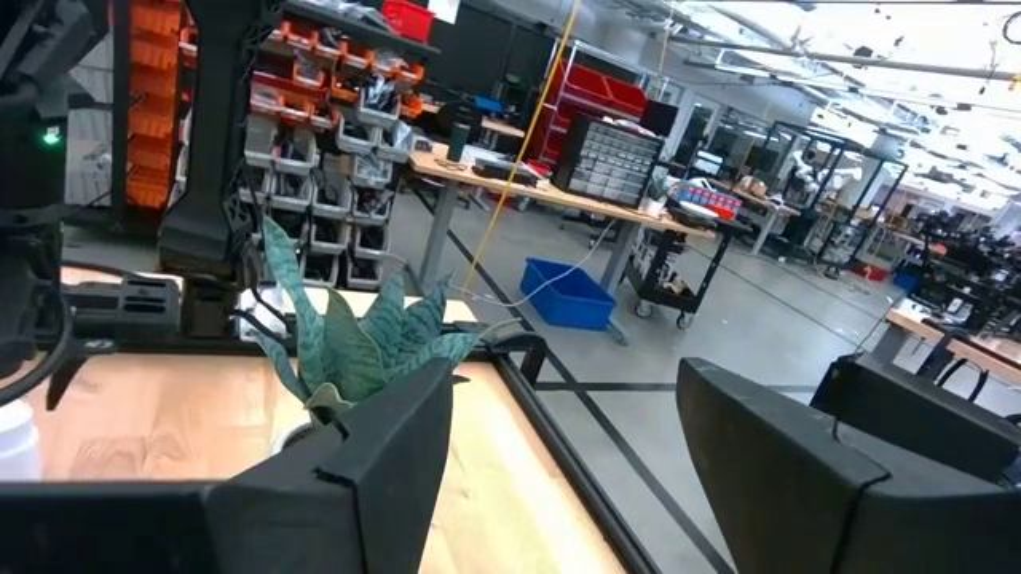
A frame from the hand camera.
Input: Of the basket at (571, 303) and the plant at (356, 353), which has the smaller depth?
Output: That's the plant.
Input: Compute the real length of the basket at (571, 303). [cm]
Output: around 56.4 cm
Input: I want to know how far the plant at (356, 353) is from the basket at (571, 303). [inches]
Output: It's about 100.6 in.
